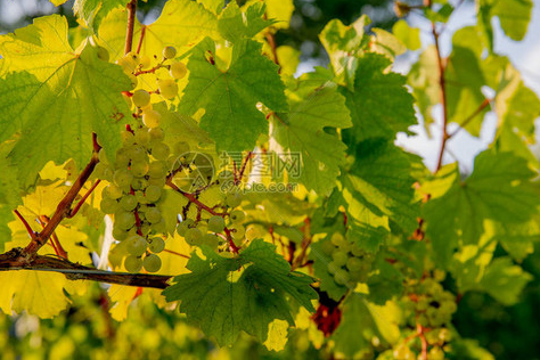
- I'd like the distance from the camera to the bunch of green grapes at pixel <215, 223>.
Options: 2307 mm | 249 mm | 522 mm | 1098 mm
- 522 mm
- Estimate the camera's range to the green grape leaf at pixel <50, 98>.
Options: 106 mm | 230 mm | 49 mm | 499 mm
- 499 mm
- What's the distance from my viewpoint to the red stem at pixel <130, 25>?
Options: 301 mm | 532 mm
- 532 mm
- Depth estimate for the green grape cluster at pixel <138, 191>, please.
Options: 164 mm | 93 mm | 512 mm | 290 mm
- 512 mm
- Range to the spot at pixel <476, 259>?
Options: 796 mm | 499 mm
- 796 mm
